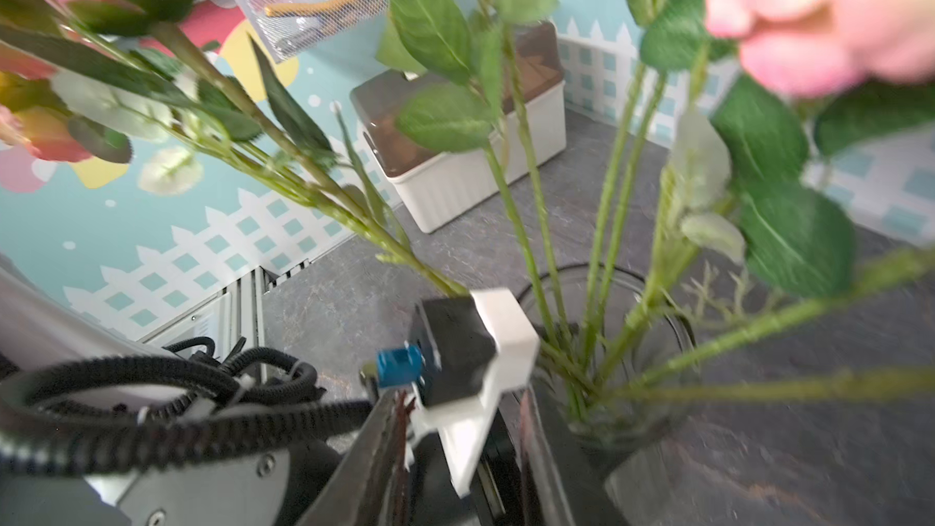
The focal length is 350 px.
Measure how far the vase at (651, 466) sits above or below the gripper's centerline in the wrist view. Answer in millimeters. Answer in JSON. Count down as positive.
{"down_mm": 238}
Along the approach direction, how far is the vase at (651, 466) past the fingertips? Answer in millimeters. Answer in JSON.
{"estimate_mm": 126}
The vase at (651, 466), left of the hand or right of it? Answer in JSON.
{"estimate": "right"}
